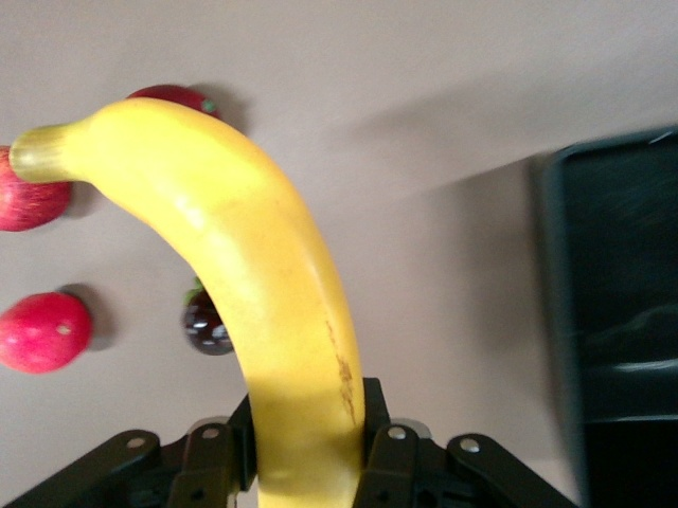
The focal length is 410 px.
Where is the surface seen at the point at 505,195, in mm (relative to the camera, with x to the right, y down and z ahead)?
(120, -46, 300)

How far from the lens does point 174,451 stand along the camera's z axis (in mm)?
114

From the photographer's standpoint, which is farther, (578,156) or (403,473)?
(578,156)

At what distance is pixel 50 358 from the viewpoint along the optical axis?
1.212 feet

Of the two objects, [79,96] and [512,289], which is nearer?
[512,289]

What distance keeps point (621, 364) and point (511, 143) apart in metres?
0.193

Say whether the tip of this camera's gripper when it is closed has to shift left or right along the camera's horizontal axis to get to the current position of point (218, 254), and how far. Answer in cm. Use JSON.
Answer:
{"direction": "left", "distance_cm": 2.4}

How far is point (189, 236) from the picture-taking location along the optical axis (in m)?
0.114

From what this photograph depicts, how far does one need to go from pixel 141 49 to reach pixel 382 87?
0.198m

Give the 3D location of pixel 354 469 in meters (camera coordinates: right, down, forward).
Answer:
(0.004, 0.066, 0.127)

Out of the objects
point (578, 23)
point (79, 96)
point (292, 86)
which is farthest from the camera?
point (79, 96)

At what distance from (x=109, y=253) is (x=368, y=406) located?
0.349 meters

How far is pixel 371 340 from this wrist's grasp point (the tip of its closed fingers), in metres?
0.198

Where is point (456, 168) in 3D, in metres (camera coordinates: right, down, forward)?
(0.084, -0.066, 0.302)

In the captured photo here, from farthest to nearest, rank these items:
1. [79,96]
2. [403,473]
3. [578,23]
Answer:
1. [79,96]
2. [578,23]
3. [403,473]

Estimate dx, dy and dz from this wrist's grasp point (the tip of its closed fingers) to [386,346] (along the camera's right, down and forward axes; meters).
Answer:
(0.048, 0.014, 0.193)

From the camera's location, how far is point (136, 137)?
0.366 ft

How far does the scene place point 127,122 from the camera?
11.3cm

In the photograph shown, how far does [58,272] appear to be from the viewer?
41.3 cm

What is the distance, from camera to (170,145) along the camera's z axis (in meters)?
0.111

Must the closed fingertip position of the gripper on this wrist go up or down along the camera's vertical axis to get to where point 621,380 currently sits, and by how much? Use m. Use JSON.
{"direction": "down", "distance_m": 0.034}

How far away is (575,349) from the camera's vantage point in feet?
1.050

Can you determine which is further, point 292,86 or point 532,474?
point 292,86

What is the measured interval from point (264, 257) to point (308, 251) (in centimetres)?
1.3

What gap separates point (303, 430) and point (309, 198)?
9.20 inches

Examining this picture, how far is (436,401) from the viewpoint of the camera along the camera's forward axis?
0.362 metres

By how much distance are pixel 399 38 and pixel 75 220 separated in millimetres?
335
